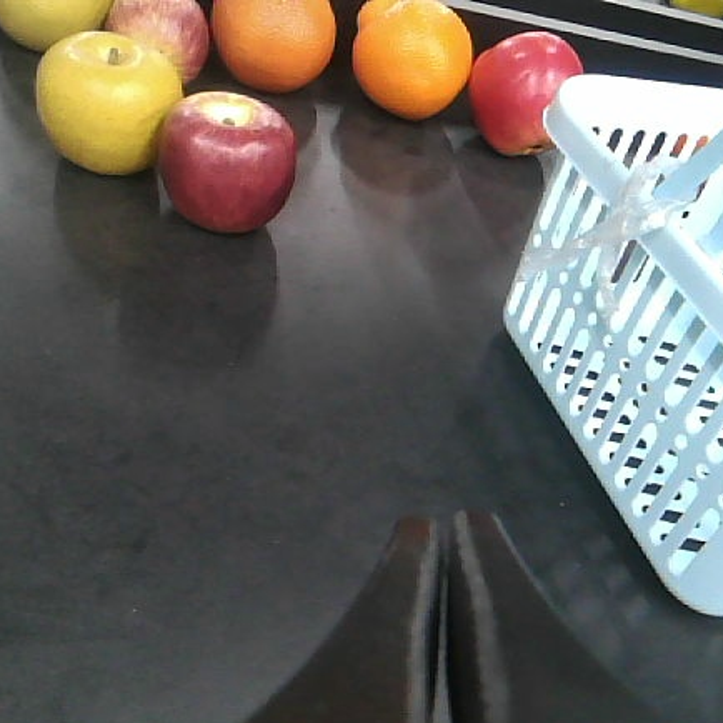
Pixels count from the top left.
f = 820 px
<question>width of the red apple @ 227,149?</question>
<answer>About 0.078 meters.</answer>
